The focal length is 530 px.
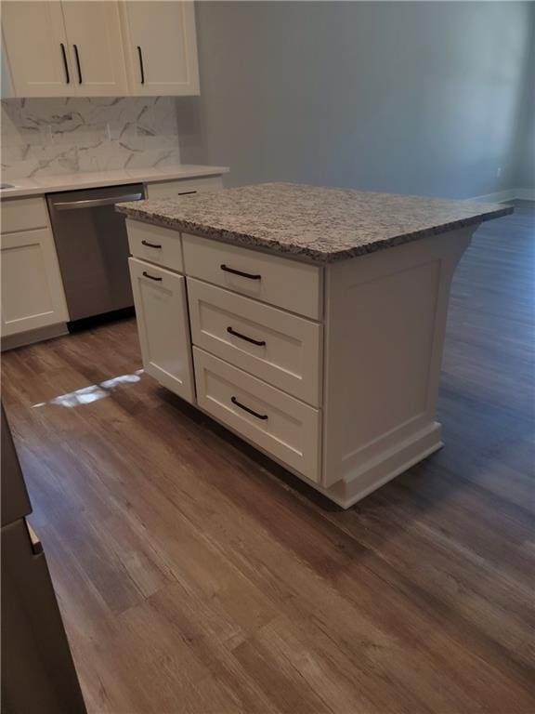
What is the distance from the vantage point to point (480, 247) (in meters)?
4.93

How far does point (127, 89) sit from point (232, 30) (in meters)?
1.15

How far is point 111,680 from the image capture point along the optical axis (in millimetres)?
1245

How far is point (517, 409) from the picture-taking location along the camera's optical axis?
2.31 m

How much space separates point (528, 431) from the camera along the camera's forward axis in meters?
2.15

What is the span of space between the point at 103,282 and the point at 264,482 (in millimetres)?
1919

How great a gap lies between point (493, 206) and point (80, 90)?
2.48 metres

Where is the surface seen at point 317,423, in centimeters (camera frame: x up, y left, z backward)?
(-20, -15, -159)

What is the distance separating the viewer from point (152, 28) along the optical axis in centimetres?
323

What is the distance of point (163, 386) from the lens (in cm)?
244

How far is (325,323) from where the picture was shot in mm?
1443

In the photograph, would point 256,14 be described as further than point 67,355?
Yes

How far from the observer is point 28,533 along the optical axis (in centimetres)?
75

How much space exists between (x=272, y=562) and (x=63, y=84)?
286 centimetres

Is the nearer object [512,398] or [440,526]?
[440,526]

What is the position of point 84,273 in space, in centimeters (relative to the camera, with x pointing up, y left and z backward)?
(50, 110, -316)

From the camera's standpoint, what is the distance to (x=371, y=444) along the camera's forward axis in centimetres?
180

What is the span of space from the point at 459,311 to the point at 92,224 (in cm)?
235

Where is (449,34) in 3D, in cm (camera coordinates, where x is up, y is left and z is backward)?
(337, -190, -553)

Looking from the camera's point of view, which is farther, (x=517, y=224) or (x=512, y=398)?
(x=517, y=224)

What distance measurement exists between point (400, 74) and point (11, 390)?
4.68 metres

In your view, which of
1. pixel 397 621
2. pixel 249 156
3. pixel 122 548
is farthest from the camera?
pixel 249 156

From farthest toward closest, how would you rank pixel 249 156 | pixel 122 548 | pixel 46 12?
pixel 249 156
pixel 46 12
pixel 122 548
